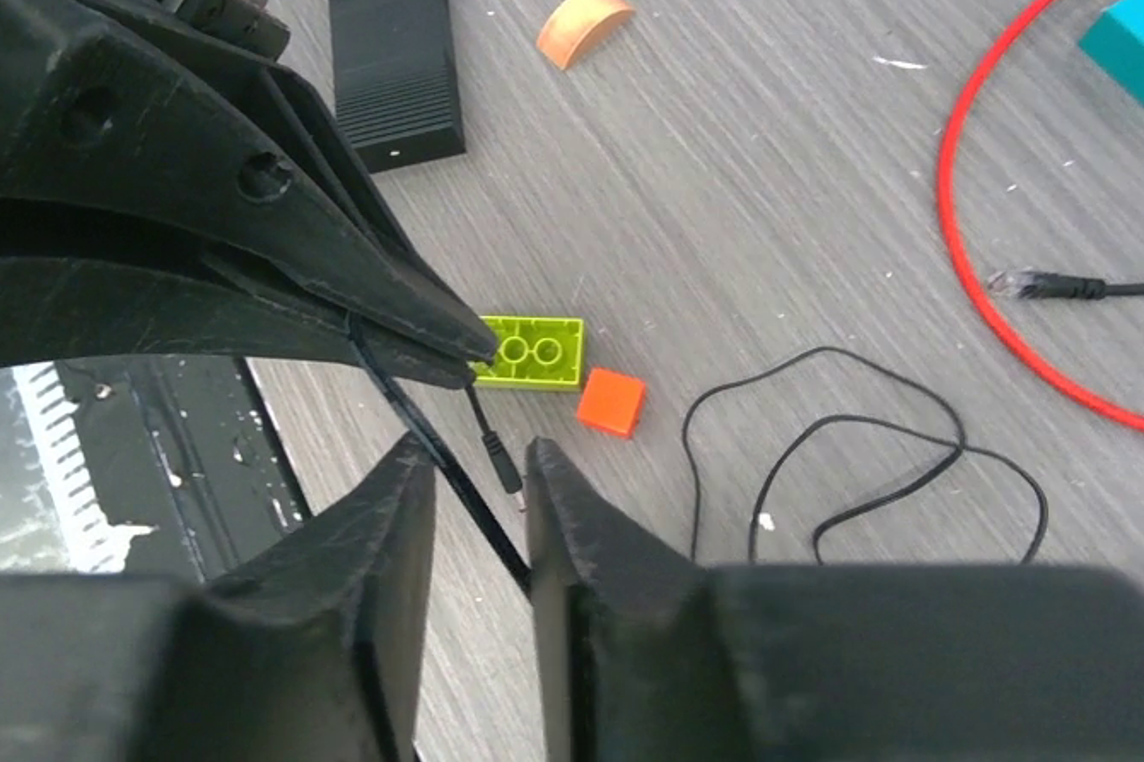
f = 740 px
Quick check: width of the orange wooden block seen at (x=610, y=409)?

1.0 inches.

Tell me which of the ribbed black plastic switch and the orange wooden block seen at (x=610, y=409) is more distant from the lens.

The ribbed black plastic switch.

